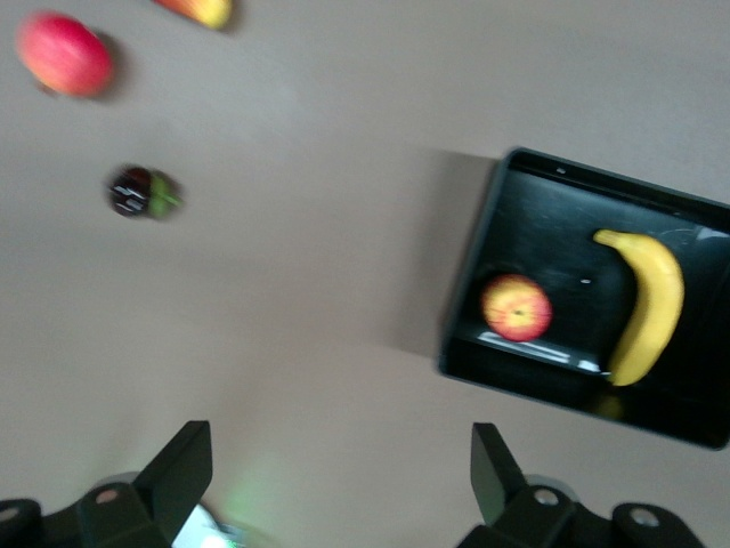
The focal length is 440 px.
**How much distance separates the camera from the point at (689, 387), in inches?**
Estimated at 21.5 in.

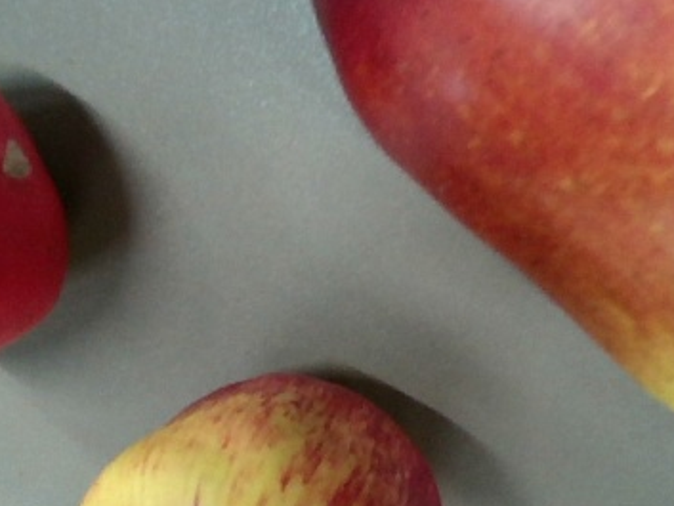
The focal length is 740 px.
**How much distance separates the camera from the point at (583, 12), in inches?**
Estimated at 3.6 in.

